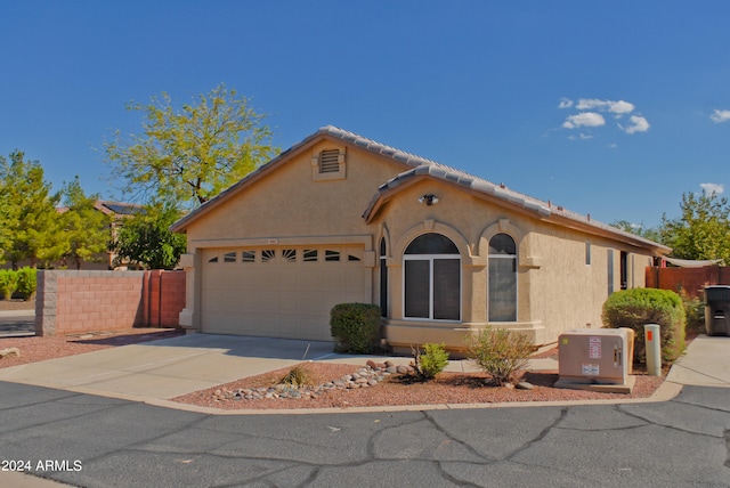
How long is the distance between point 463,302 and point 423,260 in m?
1.20

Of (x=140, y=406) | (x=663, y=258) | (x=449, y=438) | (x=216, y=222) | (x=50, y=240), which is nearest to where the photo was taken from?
(x=449, y=438)

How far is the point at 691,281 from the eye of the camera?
20.2 m

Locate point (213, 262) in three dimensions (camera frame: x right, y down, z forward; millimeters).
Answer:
(-4254, 530, 16859)

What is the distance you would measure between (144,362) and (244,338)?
12.3 feet

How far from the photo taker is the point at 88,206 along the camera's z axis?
40188mm

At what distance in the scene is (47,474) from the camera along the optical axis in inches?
223

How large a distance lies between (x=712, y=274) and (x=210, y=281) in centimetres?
1597

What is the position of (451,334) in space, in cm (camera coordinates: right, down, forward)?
(164, 173, 1141)

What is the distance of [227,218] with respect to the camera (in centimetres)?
1642

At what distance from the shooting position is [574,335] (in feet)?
29.9

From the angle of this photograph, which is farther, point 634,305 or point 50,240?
point 50,240

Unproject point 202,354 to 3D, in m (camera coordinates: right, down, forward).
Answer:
(-3.52, 2.38, 12.96)

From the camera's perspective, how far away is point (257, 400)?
8625 mm

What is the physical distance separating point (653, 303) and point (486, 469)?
634 cm

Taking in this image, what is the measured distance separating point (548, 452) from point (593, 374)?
10.8ft

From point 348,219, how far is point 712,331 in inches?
375

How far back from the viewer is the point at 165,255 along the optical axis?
28391 mm

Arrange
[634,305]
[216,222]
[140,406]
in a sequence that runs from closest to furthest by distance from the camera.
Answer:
[140,406], [634,305], [216,222]

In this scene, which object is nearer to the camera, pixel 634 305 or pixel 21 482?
pixel 21 482

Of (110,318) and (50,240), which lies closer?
(110,318)

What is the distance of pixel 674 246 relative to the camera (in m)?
35.0

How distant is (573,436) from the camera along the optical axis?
6535 mm
